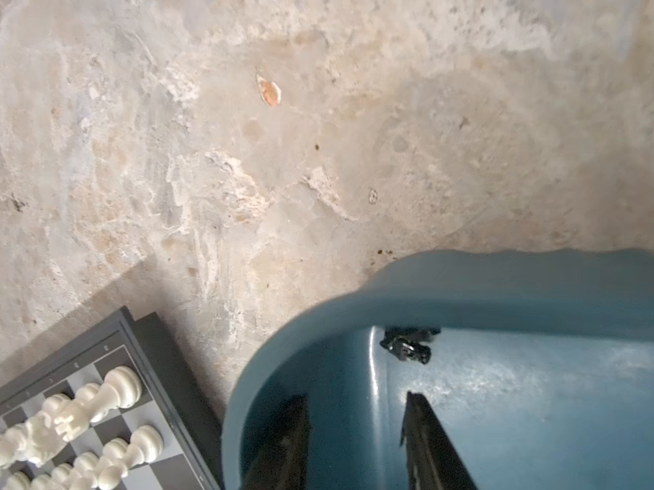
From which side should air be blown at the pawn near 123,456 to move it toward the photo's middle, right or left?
Left
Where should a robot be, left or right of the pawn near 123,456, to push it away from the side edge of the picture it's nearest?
Left
